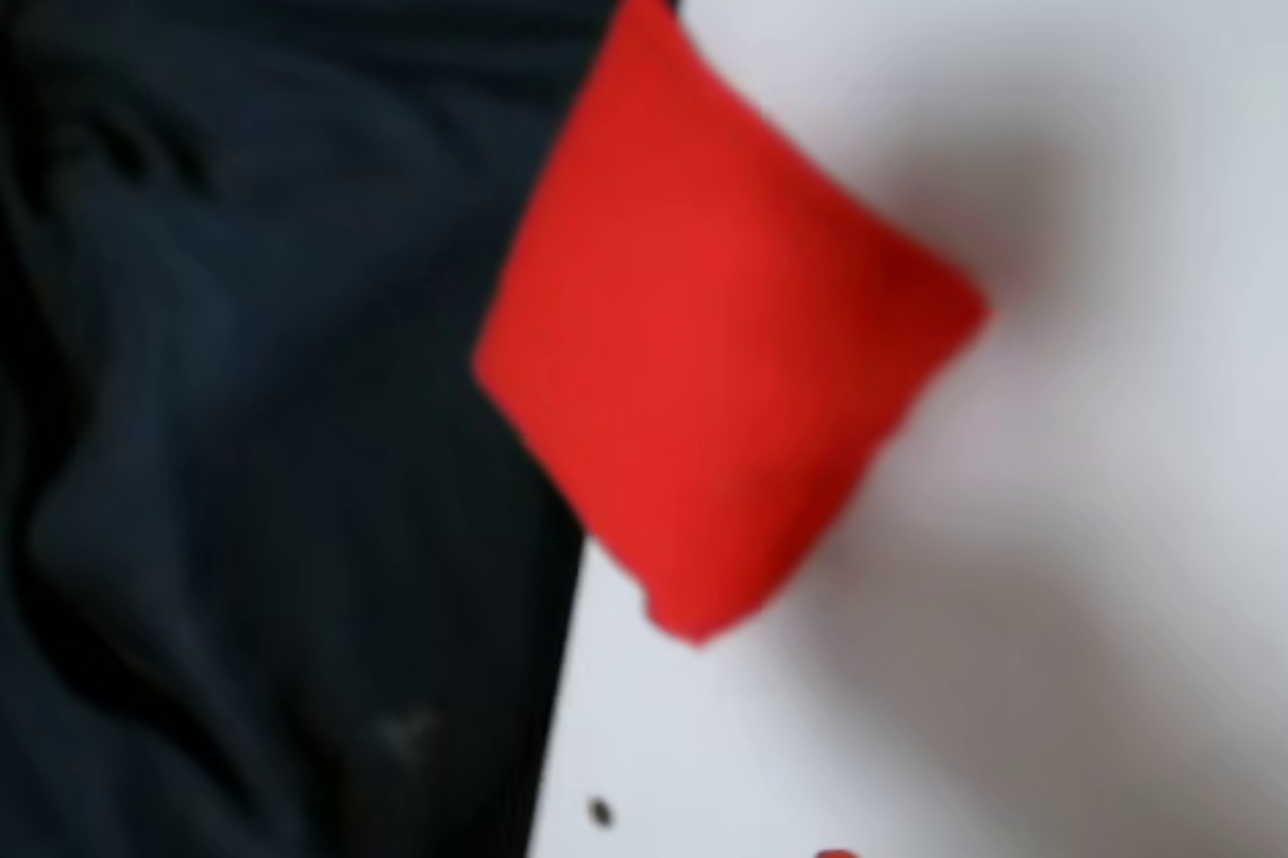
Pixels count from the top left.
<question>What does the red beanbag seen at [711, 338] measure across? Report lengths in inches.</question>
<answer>4 inches.</answer>
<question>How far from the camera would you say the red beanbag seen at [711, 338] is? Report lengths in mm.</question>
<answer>189 millimetres.</answer>
